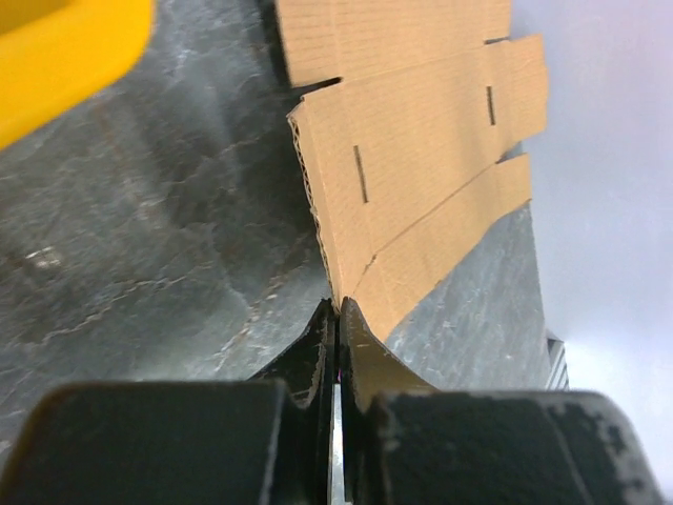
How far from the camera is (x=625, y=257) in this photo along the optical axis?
17.31 inches

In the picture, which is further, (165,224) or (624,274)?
(624,274)

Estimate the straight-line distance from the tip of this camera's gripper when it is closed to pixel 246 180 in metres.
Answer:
0.062

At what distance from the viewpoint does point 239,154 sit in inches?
6.29

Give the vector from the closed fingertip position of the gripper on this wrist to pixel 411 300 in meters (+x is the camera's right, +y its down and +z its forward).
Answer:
(0.045, 0.010, 0.106)

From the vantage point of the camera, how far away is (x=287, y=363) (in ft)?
0.290

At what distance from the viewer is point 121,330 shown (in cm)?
13.2

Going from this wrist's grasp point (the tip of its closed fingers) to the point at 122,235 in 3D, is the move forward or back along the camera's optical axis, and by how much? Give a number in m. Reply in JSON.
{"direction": "back", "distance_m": 0.019}

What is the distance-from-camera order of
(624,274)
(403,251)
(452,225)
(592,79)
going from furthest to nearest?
(624,274), (592,79), (452,225), (403,251)

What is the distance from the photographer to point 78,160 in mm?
119

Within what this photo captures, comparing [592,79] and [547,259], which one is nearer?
[592,79]

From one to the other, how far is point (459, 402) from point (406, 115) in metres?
0.225

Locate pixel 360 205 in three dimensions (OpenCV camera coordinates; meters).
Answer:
(0.009, -0.024, 0.211)

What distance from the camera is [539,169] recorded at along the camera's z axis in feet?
1.444

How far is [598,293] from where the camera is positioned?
480 millimetres

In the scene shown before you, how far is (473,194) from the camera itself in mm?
309

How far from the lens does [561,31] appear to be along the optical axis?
36.3cm

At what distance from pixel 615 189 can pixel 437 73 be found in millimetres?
265

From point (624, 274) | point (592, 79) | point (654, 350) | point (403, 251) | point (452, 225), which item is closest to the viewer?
point (403, 251)

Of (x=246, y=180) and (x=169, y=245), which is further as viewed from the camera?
(x=246, y=180)

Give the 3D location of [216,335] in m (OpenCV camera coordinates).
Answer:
(-0.049, 0.031, 0.158)

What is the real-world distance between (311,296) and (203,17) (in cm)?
12.1

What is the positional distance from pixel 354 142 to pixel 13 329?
0.506ft

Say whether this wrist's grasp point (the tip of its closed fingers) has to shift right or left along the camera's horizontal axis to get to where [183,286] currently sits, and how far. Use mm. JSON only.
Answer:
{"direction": "left", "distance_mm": 55}

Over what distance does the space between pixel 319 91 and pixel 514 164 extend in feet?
0.806

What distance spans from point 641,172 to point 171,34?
42.3cm

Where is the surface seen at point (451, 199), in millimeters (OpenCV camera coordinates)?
(75, -37, 284)
